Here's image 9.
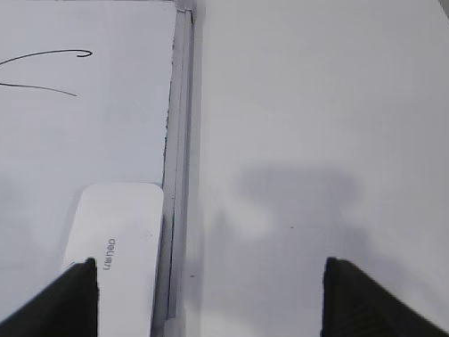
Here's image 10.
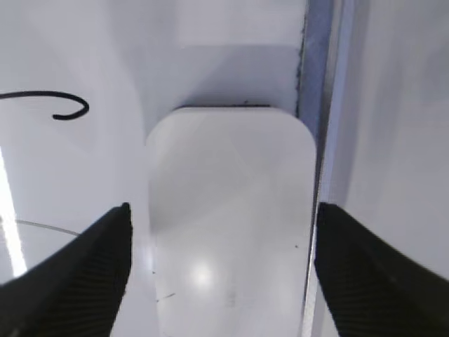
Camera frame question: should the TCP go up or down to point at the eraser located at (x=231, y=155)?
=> Up
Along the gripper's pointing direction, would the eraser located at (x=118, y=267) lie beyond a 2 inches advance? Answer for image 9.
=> Yes
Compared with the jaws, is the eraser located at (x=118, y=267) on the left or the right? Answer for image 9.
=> Left
